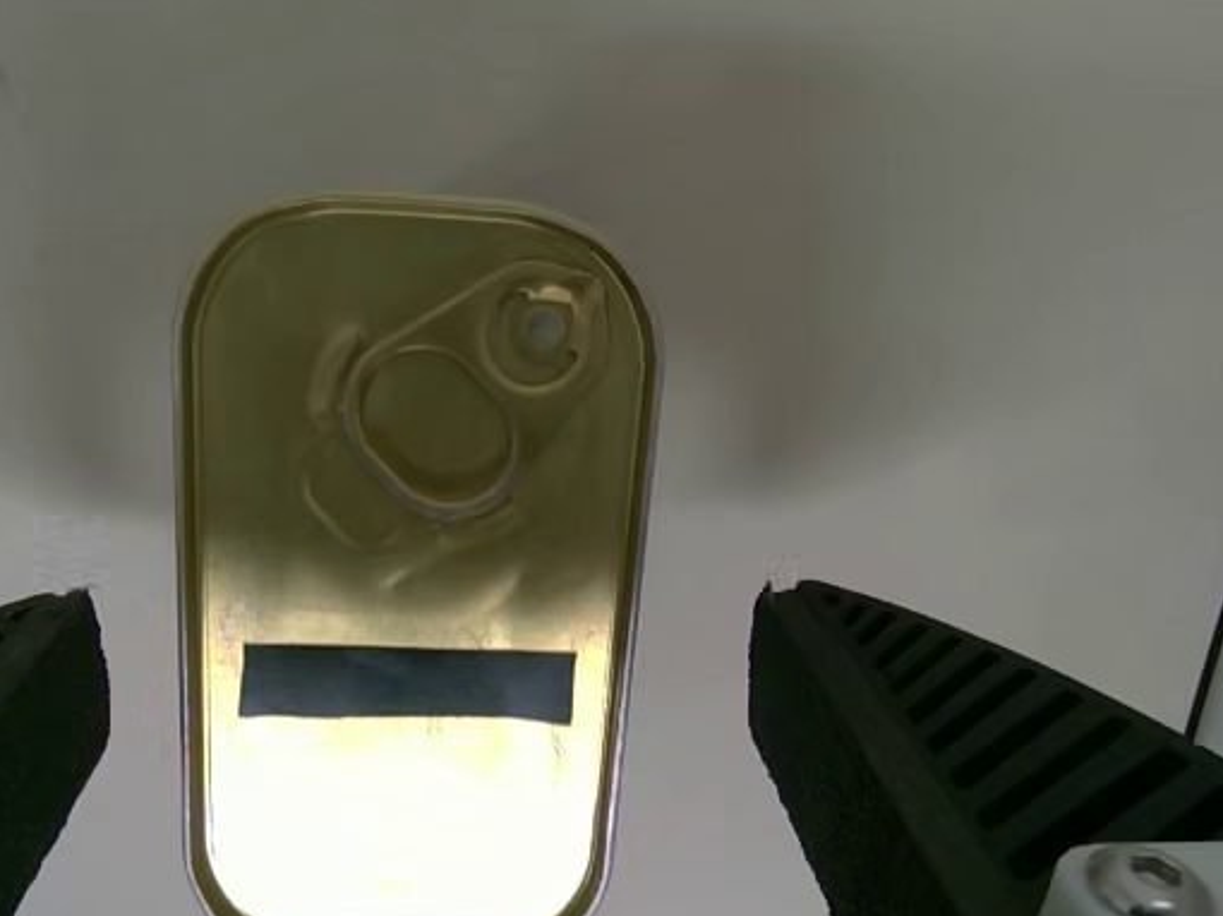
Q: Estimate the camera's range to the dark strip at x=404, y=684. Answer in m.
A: 0.12 m
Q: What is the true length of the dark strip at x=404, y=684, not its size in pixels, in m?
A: 0.04 m
